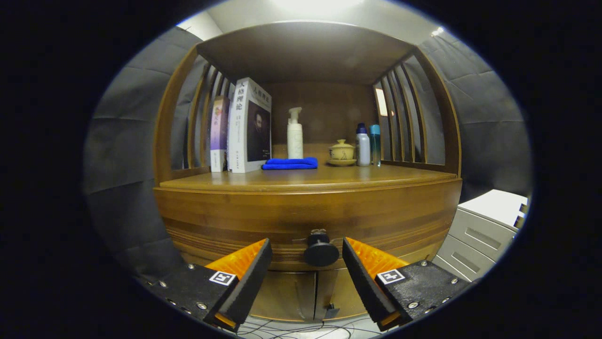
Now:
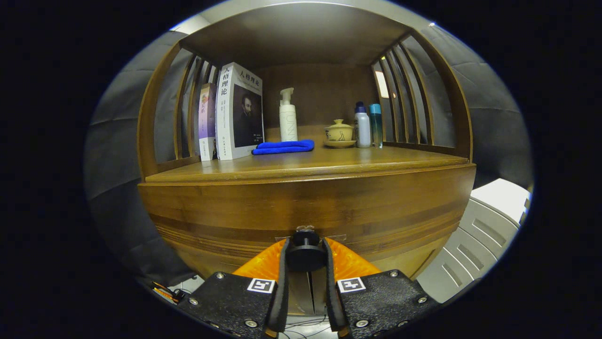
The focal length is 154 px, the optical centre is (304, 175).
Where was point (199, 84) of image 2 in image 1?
[212, 94]
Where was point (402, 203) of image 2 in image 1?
[398, 213]
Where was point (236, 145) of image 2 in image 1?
[248, 159]
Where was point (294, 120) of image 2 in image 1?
[300, 139]
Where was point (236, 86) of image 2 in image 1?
[250, 103]
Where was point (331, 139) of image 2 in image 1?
[334, 158]
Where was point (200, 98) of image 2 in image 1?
[213, 109]
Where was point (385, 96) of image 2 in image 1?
[384, 114]
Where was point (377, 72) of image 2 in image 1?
[378, 91]
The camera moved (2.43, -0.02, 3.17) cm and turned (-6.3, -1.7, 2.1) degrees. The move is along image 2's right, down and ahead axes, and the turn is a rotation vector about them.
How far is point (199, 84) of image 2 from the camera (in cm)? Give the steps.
Same point in image 1: (212, 94)
Lens distortion: too large to triangulate
Depth ≈ 25.6 cm
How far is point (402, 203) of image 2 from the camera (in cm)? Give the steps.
Same point in image 1: (398, 213)
Lens distortion: too large to triangulate
Depth ≈ 15.0 cm
